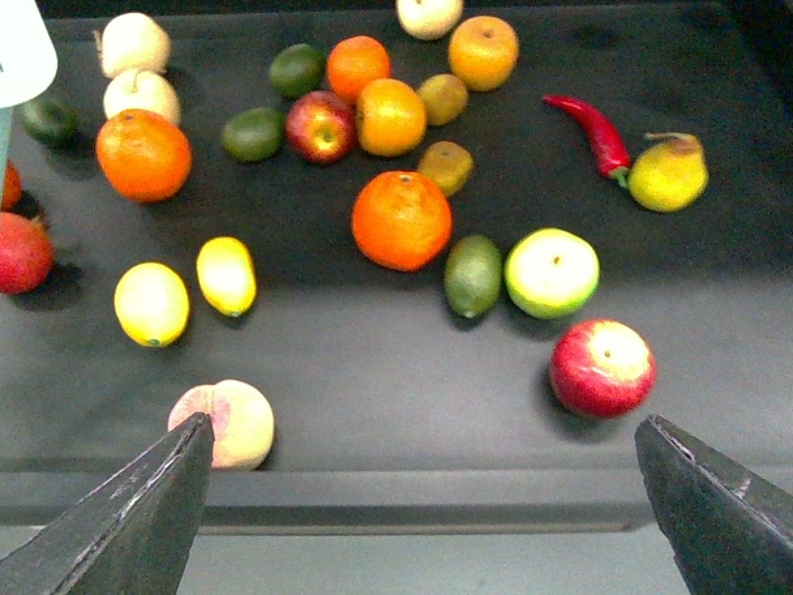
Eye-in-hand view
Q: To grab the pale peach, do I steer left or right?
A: left
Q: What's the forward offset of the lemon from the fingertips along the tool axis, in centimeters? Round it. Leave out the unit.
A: 34
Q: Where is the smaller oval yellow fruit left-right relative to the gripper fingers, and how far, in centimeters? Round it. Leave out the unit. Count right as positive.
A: -16
